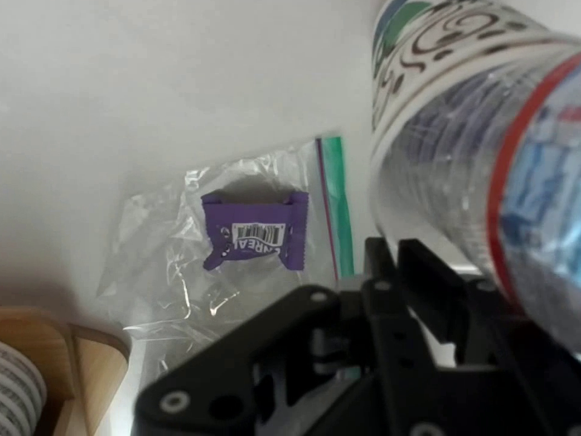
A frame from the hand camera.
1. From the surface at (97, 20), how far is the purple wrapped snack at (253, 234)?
13.0 centimeters
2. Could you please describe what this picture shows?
A black robotic gripper is next to a clear plastic object with a red band and a patterned cup-like item, with a small purple wrapped item on a clear zip bag and part of a wooden object nearby on a white surface.
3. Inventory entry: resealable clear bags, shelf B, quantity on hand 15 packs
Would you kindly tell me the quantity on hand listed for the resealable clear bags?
The quantity on hand is listed as 15 packs.
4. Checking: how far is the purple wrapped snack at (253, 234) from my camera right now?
25.6 centimeters
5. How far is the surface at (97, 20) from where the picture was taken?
21.3 centimeters
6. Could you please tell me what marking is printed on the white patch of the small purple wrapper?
It has a barcode printed on it.
